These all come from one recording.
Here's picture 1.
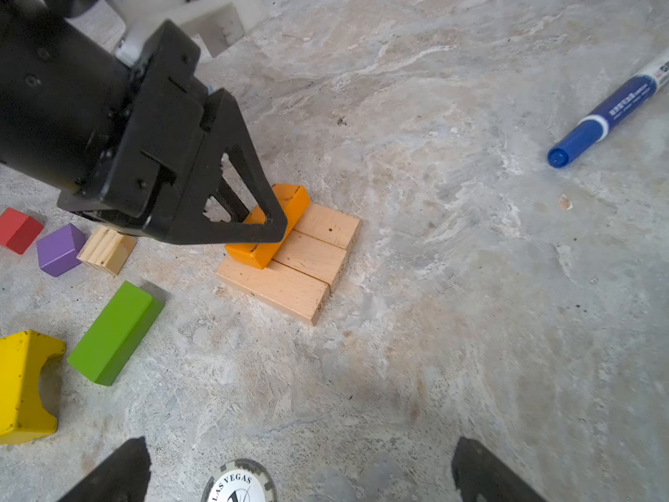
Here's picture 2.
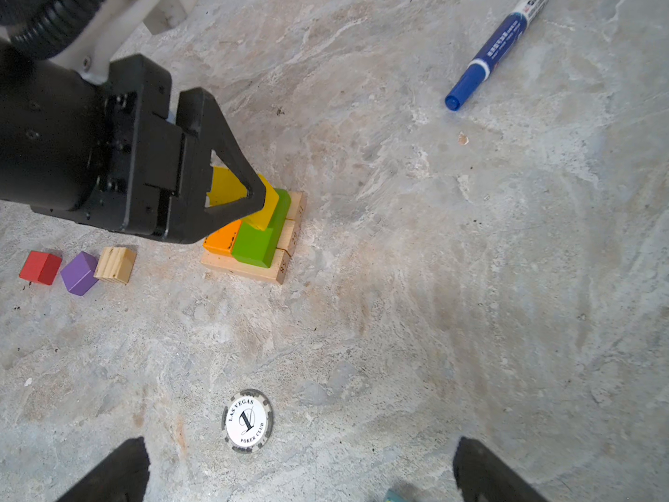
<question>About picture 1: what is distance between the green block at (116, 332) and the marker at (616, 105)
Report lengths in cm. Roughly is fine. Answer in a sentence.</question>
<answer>The distance of the green block at (116, 332) from the marker at (616, 105) is about 37 cm.</answer>
